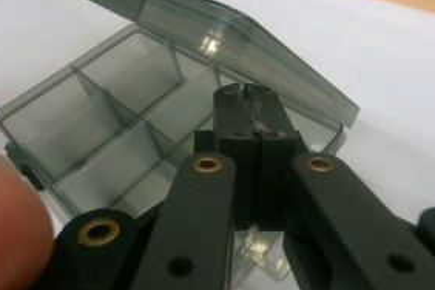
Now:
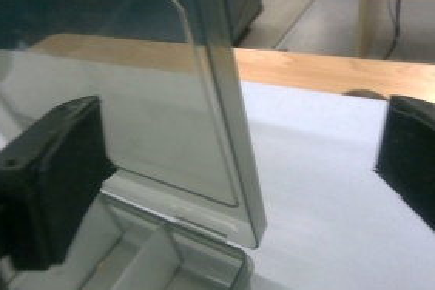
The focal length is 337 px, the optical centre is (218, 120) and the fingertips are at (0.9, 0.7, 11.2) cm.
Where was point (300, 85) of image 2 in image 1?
[409, 5]
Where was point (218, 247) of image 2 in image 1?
[316, 119]
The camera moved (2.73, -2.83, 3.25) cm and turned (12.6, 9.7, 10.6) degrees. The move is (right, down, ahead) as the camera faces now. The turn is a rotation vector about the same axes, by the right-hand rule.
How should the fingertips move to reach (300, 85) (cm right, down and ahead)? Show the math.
Match in image 1: (409, 5)
Lens distortion: small
Without the rotation = (409, 5) rotated by (-12.6, -9.7, -10.6) degrees = (317, 64)
Shift in y = 64 - 85 = -21 px
Pixels from centre = 64 - 120 = -56 px
Depth = (focal length * move down - pixels from centre * move ahead) / shift = (337 * (-2.83) - (-56) * 3.25) / (-21) = (-953.71 - (-182)) / (-21) = -771.71 / (-21) = 36.7 cm
Right of the camera = (x - centre x) * depth / focal length = (300 - 218) * 36.7 / 337 = 8.9 cm
Down from the camera = (y - centre y) * depth / focal length = (85 - 120) * 36.7 / 337 = -3.8 cm
From the fingertips = (right, down, depth) - fingertips = (8.9, -3.8, 36.7) - (0.9, 0.7, 11.2) = (8.0, -4.5, 25.5) cm
Would the fingertips close on that exact spot? no
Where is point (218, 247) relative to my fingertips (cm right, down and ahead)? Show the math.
Match in image 1: (316, 119)
Lens distortion: small
Without the rotation = (316, 119) rotated by (-12.6, -9.7, -10.6) degrees = (263, 180)
Shift in y = 180 - 247 = -67 px
Pixels from centre = 180 - 120 = 60 px
Depth = (focal length * move down - pixels from centre * move ahead) / shift = (337 * (-2.83) - 60 * 3.25) / (-67) = (-953.71 - 195) / (-67) = -1148.71 / (-67) = 17.1 cm
Right of the camera = (x - centre x) * depth / focal length = (218 - 218) * 17.1 / 337 = 0.0 cm
Down from the camera = (y - centre y) * depth / focal length = (247 - 120) * 17.1 / 337 = 6.4 cm
From the fingertips = (right, down, depth) - fingertips = (0.0, 6.4, 17.1) - (0.9, 0.7, 11.2) = (-0.9, 5.7, 5.9) cm
Would the fingertips close on that exact spot? no
